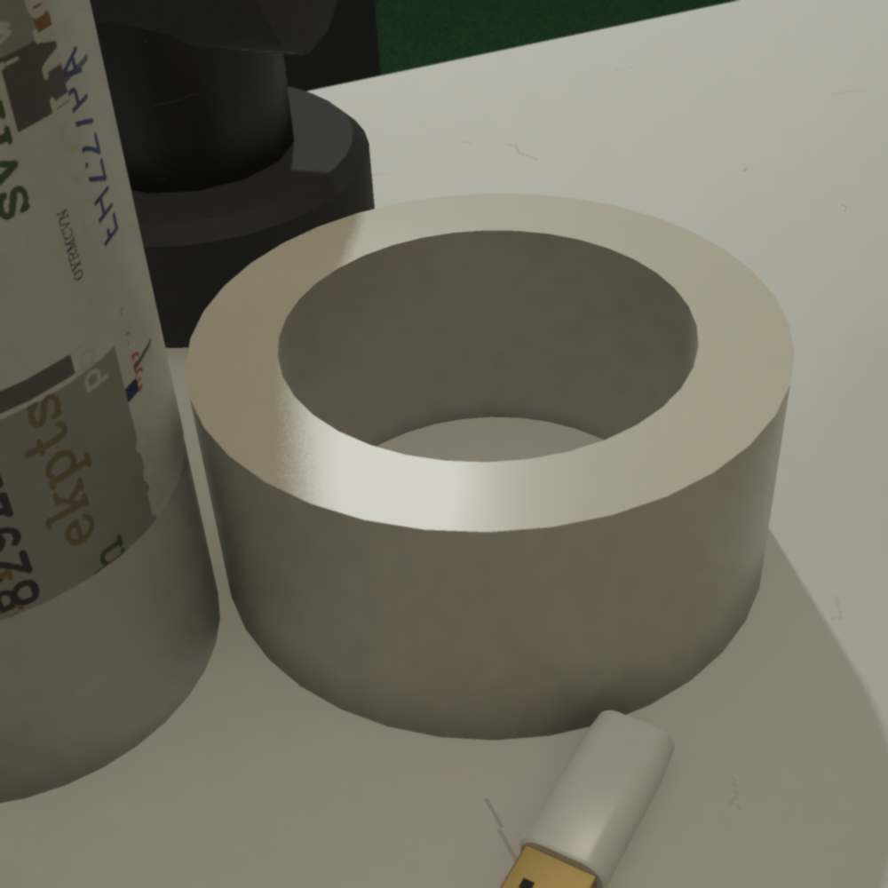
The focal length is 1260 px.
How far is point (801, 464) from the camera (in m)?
0.271
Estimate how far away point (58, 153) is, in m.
0.164
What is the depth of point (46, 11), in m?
0.157
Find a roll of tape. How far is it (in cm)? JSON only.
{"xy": [501, 545], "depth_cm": 18.9}
